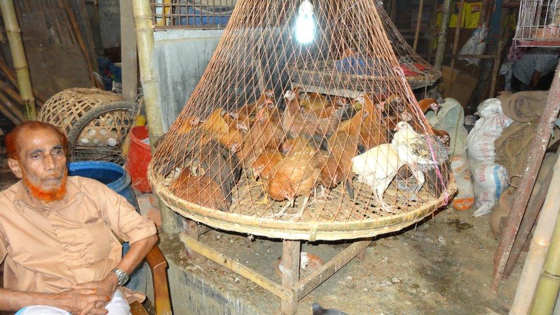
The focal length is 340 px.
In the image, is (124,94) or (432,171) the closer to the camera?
(432,171)

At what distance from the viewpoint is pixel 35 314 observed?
1574 millimetres

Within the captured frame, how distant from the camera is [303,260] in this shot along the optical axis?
2820mm

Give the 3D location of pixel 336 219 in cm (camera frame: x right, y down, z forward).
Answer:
(29, 32, 175)

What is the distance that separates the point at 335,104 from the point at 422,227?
1.44 m

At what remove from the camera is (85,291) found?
5.60 feet

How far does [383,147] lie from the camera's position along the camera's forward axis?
6.82 ft

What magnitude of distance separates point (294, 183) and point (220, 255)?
883 millimetres

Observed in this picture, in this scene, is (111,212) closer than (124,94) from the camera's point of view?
Yes

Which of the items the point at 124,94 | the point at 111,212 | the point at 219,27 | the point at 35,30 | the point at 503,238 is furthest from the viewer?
the point at 35,30

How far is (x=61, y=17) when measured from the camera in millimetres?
5613

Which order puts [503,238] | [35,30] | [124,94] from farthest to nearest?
[35,30] → [124,94] → [503,238]

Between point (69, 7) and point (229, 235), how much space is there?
5.10 m

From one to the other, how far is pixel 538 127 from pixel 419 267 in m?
1.30

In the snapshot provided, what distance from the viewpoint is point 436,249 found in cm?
290

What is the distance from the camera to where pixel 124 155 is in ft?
12.2

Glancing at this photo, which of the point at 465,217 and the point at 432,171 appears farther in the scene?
the point at 465,217

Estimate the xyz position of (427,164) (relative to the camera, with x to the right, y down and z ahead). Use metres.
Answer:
(0.88, 0.04, 2.05)

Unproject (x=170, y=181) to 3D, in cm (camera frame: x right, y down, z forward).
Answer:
(-69, 15, 217)

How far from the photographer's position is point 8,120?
534 centimetres

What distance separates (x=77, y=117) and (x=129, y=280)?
2.01 m

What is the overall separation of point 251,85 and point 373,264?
2.15 m

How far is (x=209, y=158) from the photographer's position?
7.14ft
